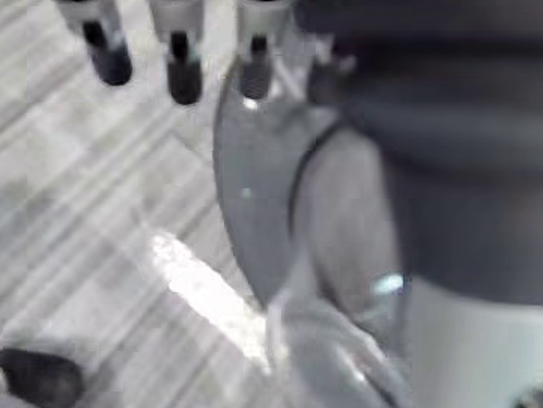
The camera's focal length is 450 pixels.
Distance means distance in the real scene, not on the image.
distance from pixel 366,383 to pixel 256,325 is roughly 0.352m
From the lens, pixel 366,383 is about 0.313m away.
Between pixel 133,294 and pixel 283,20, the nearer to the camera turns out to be pixel 283,20.
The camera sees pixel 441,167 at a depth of 0.063m.
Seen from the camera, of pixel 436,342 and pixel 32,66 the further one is pixel 32,66.
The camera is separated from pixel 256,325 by 0.650m.
